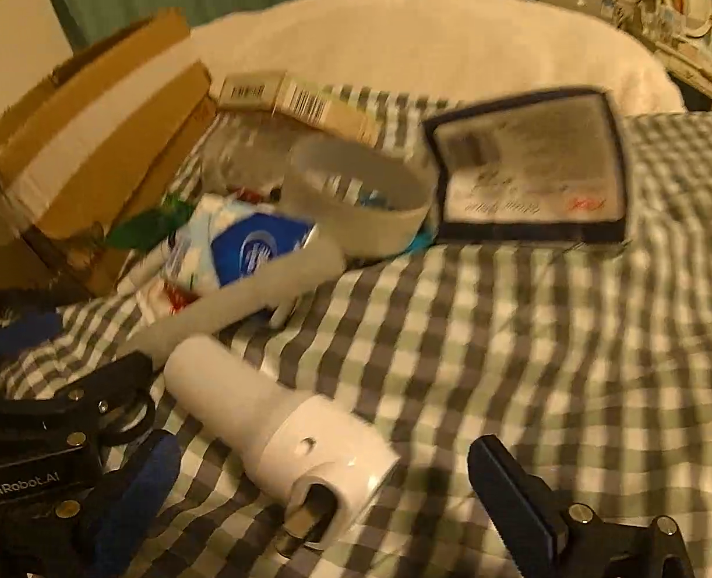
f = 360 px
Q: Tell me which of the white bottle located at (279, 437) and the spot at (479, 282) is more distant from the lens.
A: The spot at (479, 282) is more distant.
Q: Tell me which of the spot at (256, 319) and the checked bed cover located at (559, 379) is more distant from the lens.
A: The spot at (256, 319) is more distant.
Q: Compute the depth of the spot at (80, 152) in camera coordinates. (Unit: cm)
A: Roughly 16.9 cm.
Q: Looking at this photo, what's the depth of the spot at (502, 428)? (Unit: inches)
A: Depth: 5.2 in.
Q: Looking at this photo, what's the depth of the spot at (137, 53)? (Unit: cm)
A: Estimated at 20.1 cm.
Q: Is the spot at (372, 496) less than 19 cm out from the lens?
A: yes
